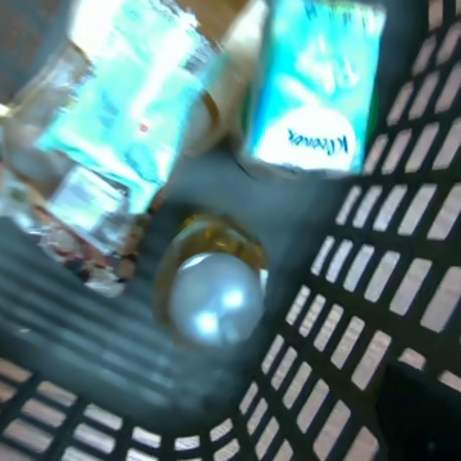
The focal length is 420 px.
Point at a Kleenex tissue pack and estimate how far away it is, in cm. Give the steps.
Position in the image: (307, 122)
Edges: (258, 78), (370, 96)
Size in the image = √((370 - 258)² + (96 - 78)²) = 113 px
Physical size ≈ 5.0 cm
Depth = focal length · physical size / size in the image = 420 · 5.0 / 113 = 18.6 cm
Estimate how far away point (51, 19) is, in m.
0.273
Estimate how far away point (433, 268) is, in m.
0.171
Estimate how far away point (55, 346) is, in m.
0.303
